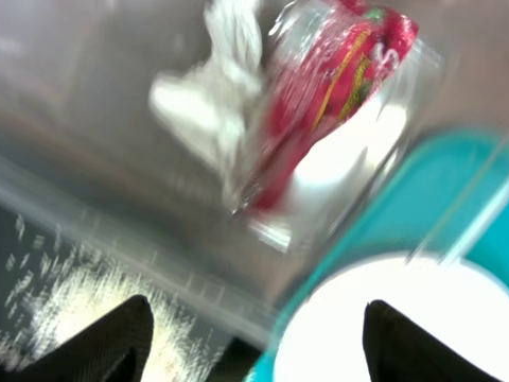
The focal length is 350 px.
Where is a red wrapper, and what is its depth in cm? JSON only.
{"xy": [345, 41], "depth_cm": 18.5}
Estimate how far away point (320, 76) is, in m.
0.189
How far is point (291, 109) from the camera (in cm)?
19.4
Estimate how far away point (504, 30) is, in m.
0.222
